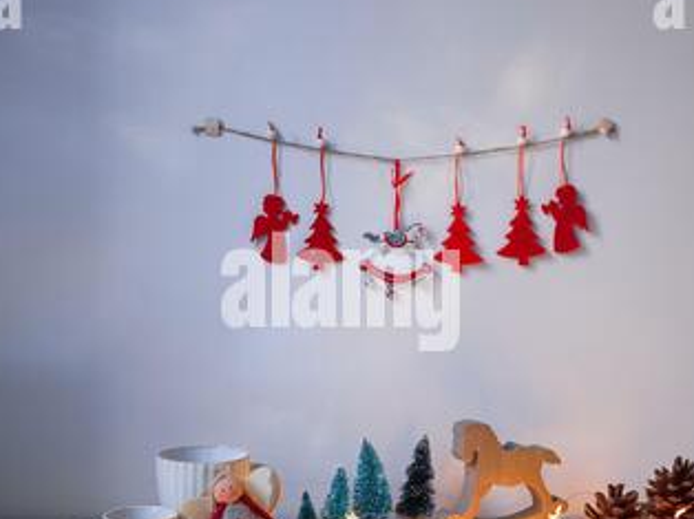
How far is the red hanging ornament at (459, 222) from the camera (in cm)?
149.8
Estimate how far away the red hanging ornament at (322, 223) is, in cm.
149.1
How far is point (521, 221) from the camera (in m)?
1.498
